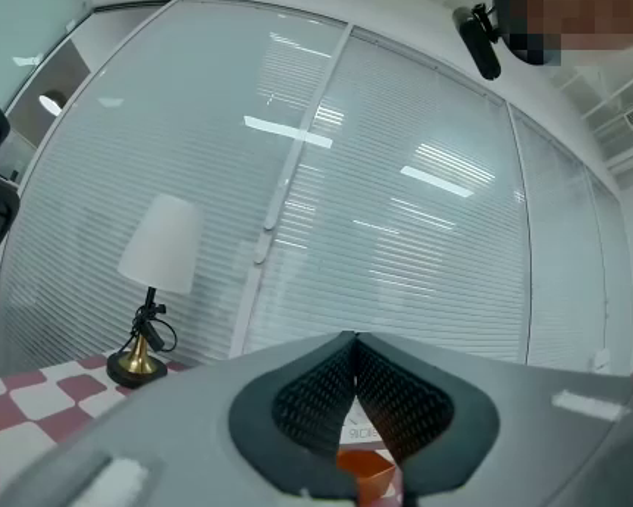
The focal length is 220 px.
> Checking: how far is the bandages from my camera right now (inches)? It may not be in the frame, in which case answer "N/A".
N/A
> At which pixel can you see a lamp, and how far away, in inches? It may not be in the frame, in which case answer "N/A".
(156, 281), 15.0 inches
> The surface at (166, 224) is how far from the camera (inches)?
Roughly 15.6 inches.
